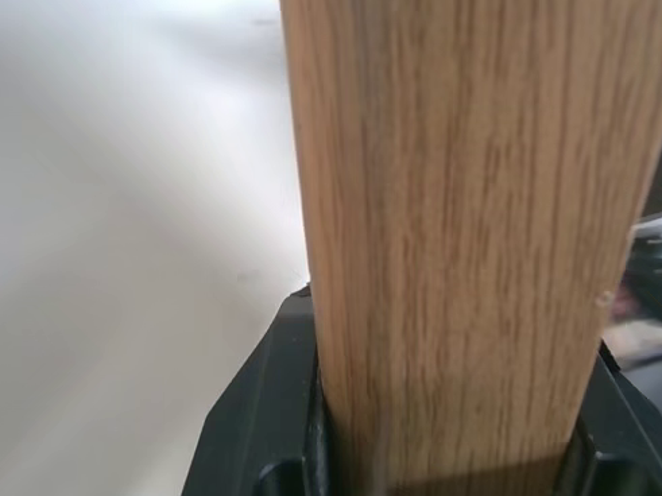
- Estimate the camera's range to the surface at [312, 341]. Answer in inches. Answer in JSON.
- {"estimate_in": 2.8}
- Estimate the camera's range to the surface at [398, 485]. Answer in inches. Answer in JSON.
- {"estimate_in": 2.4}
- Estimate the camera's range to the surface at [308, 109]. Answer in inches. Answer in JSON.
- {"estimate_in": 2.0}
